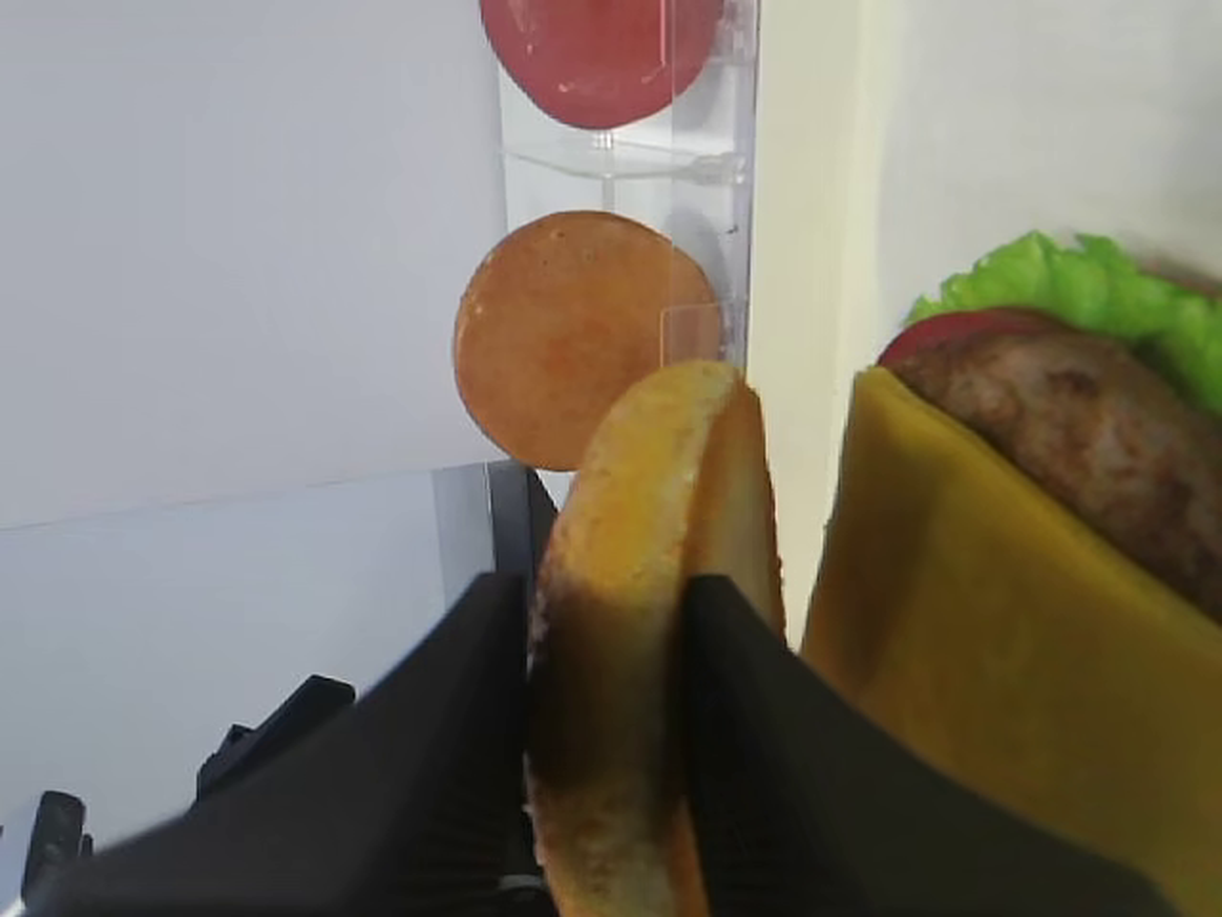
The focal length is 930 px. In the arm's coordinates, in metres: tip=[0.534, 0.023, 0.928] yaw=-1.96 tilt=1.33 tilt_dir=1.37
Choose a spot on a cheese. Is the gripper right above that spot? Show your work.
Cheese: pixel (974, 612)
Where the gripper would land: (1031, 551)
Error right in the picture ≈ -0.005 m
Error up in the picture ≈ -0.016 m
Picture right, in the arm's axes = (cos(yaw), sin(yaw)) = (cos(-1.96), sin(-1.96)) = (-0.379, -0.925)
Picture up, in the arm's axes = (-sin(yaw), cos(yaw)) = (0.925, -0.379)
Move = error right · picture right + error up · picture up = -0.005 · (-0.379, -0.925) + (-0.016) · (0.925, -0.379) = (-0.013, 0.011) m
Goal = tip + move = (0.534, 0.023) + (-0.013, 0.011) = (0.521, 0.034) m
Length of the move = √((-0.013)² + 0.011²) = 0.017 m
Lined up (within 0.02 m)? 0.017 < 0.02, so yes
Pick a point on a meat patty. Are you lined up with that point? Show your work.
Meat patty: pixel (1089, 430)
Where the gripper would land: (1031, 551)
Error right in the picture ≈ -0.002 m
Error up in the picture ≈ 0.019 m
Picture right, in the arm's axes = (cos(yaw), sin(yaw)) = (cos(-1.96), sin(-1.96)) = (-0.379, -0.925)
Picture up, in the arm's axes = (-sin(yaw), cos(yaw)) = (0.925, -0.379)
Move = error right · picture right + error up · picture up = -0.002 · (-0.379, -0.925) + 0.019 · (0.925, -0.379) = (0.018, -0.005) m
Goal = tip + move = (0.534, 0.023) + (0.018, -0.005) = (0.552, 0.018) m
Length of the move = √(0.018² + (-0.005)²) = 0.019 m
Lined up (within 0.02 m)? 0.019 < 0.02, so yes
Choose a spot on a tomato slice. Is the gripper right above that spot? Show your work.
Tomato slice: pixel (955, 331)
Where the gripper would land: (1031, 551)
Error right in the picture ≈ -0.041 m
Error up in the picture ≈ 0.016 m
Picture right, in the arm's axes = (cos(yaw), sin(yaw)) = (cos(-1.96), sin(-1.96)) = (-0.379, -0.925)
Picture up, in the arm's axes = (-sin(yaw), cos(yaw)) = (0.925, -0.379)
Move = error right · picture right + error up · picture up = -0.041 · (-0.379, -0.925) + 0.016 · (0.925, -0.379) = (0.030, 0.032) m
Goal = tip + move = (0.534, 0.023) + (0.030, 0.032) = (0.564, 0.055) m
Length of the move = √(0.030² + 0.032²) = 0.044 m
Lined up (within 0.02 m)? 0.044 ≥ 0.02, so no
